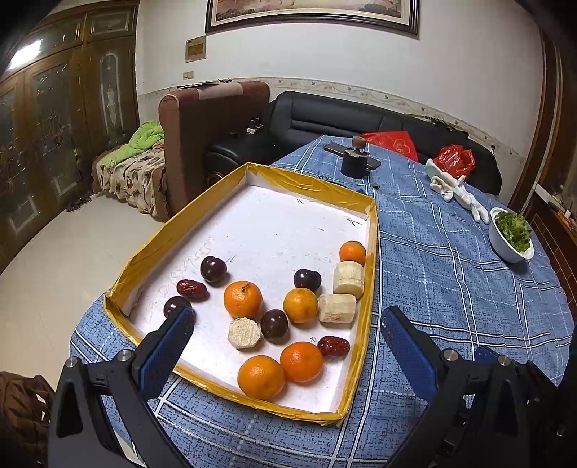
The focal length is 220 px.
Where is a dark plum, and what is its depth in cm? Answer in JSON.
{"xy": [305, 278], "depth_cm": 22.2}
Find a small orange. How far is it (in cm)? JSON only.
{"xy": [301, 358], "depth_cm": 15.4}
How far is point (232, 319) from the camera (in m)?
0.200
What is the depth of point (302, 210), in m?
0.347
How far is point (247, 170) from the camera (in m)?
0.369
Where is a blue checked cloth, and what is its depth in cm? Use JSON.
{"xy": [439, 269], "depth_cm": 27.9}
